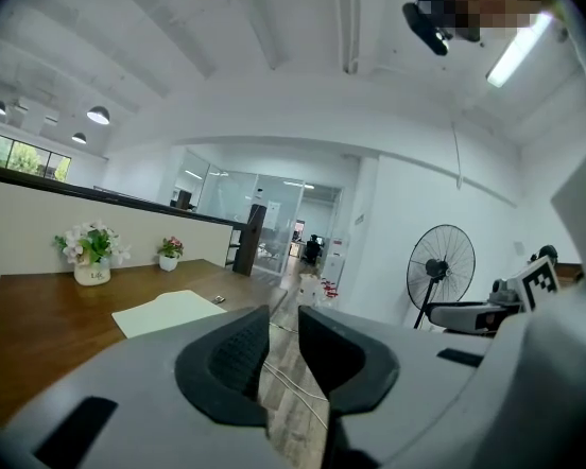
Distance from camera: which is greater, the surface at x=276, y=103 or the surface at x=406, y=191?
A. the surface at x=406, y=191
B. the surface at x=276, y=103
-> B
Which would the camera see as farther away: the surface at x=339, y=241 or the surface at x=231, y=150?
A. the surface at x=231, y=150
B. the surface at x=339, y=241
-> A
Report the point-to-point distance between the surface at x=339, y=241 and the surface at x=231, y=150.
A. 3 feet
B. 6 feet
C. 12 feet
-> C
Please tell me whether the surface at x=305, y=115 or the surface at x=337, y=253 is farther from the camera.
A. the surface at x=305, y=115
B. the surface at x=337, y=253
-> B
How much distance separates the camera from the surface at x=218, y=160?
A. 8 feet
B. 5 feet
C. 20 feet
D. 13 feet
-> D
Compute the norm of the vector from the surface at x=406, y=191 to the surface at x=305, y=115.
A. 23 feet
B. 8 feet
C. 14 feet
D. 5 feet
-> D
